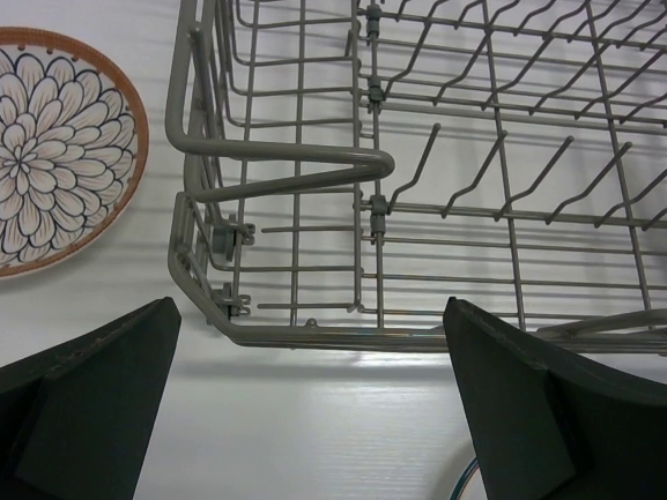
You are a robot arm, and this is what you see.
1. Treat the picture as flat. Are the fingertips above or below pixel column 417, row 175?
below
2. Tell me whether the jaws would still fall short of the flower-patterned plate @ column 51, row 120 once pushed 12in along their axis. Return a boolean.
false
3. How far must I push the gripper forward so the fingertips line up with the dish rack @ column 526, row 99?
31cm
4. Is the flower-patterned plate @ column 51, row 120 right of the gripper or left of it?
left
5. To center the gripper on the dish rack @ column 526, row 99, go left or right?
right
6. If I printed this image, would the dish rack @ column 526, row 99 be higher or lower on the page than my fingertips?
higher
